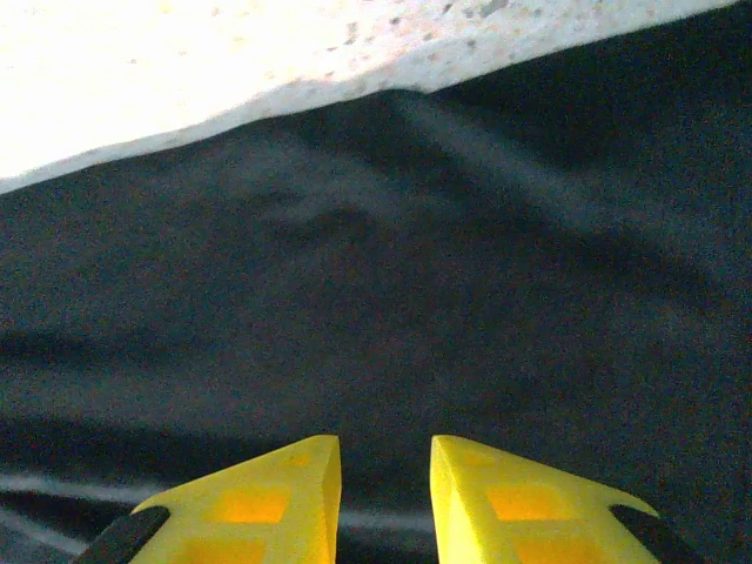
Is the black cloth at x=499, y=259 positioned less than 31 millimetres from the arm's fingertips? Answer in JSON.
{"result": false}

